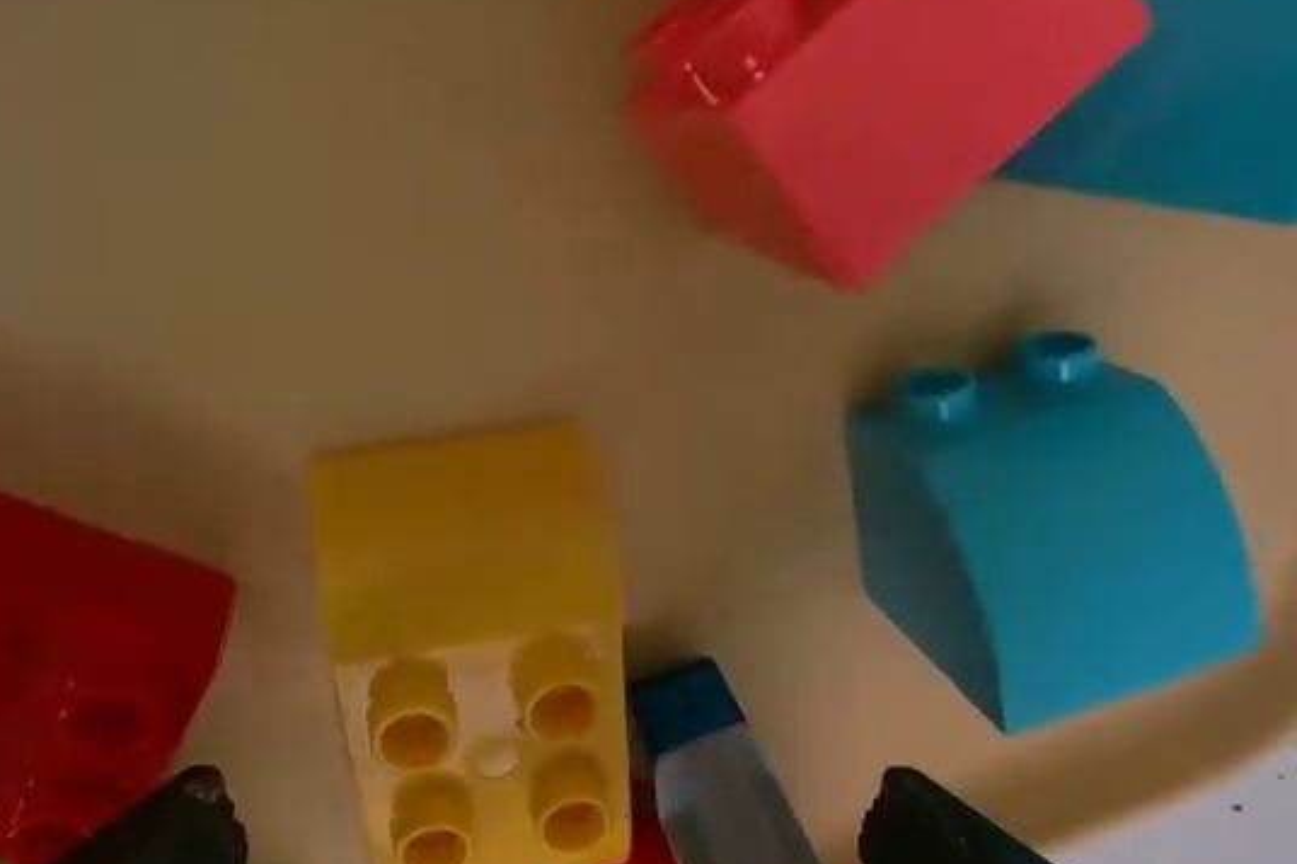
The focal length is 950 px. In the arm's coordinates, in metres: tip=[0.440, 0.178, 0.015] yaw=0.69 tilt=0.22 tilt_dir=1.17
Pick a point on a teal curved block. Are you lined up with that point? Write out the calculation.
Teal curved block: at (1056, 531)
Where the gripper would land: (528, 755)
Error right in the image: about 0.059 m
Error up in the image: about 0.023 m
Image right, in the arm's axes = (cos(yaw), sin(yaw)) = (cos(0.69), sin(0.69)) = (0.771, 0.637)
Image up, in the arm's axes = (-sin(yaw), cos(yaw)) = (-0.637, 0.771)
Move = error right * image right + error up * image up = 0.059 * (0.771, 0.637) + 0.023 * (-0.637, 0.771) = (0.031, 0.055) m
Target = tip + move = (0.440, 0.178) + (0.031, 0.055) = (0.471, 0.233) m
Length of the move = sqrt(0.031^2 + 0.055^2) = 0.063 m
Lined up (within 0.02 m)? 0.063 >= 0.02, so no
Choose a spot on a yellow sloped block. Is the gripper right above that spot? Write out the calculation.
Yellow sloped block: at (473, 649)
Where the gripper would land: (528, 755)
Error right in the image: about -0.006 m
Error up in the image: about 0.014 m
Image right, in the arm's axes = (cos(yaw), sin(yaw)) = (cos(0.69), sin(0.69)) = (0.771, 0.637)
Image up, in the arm's axes = (-sin(yaw), cos(yaw)) = (-0.637, 0.771)
Move = error right * image right + error up * image up = -0.006 * (0.771, 0.637) + 0.014 * (-0.637, 0.771) = (-0.014, 0.007) m
Target = tip + move = (0.440, 0.178) + (-0.014, 0.007) = (0.426, 0.185) m
Length of the move = sqrt((-0.014)^2 + 0.007^2) = 0.016 m
Lined up (within 0.02 m)? 0.016 < 0.02, so yes
